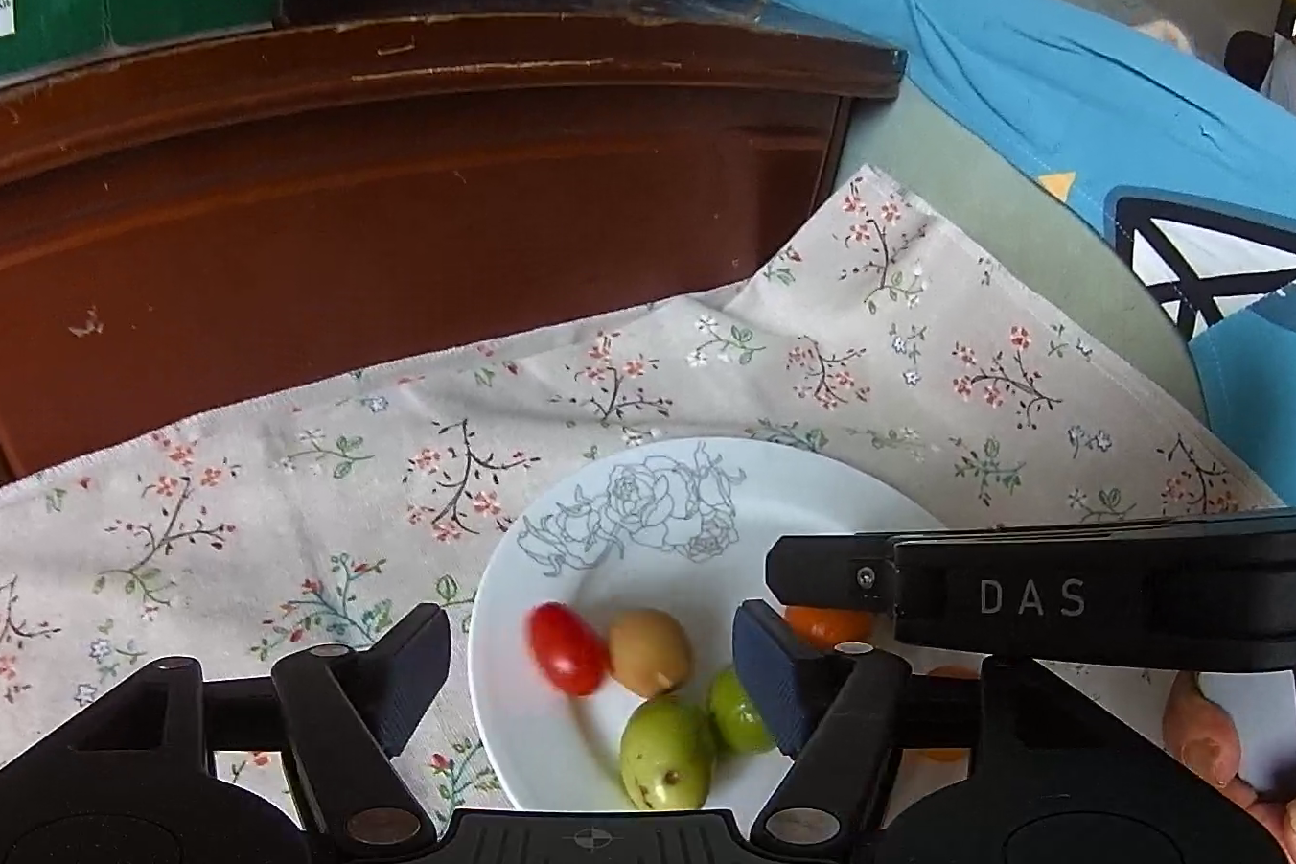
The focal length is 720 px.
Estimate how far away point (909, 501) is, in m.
0.28
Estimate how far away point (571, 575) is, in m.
0.24
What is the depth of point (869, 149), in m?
0.36
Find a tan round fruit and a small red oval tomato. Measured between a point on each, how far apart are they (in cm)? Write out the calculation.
Tan round fruit: at (650, 650), depth: about 21.1 cm
Small red oval tomato: at (567, 648), depth: about 21.3 cm
Gap across the image: about 2.5 cm
Depth gap = 21.3 - 21.1 = 0.2 cm
Distance = sqrt(gap across the image^2 + depth gap^2) = sqrt(2.5^2 + 0.2^2) = 2.5 cm
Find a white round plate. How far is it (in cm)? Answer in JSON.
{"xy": [803, 481], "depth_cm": 28.9}
